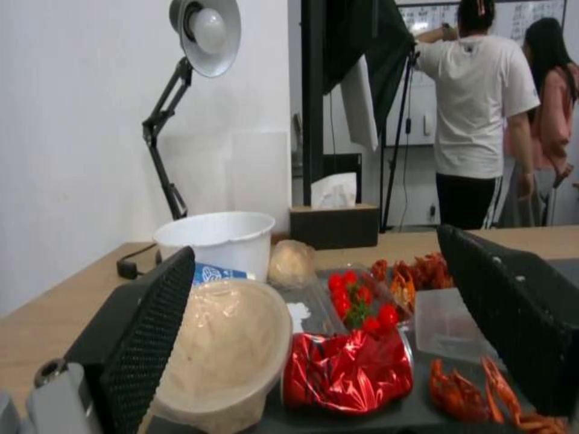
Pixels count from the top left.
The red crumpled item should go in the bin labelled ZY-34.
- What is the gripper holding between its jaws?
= The gripper is not holding anything.
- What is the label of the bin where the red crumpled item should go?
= Bin ZY-34
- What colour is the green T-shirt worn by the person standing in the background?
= White
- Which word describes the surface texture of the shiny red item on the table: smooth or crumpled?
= Crumpled
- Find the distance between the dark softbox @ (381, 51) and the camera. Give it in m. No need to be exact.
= 1.3
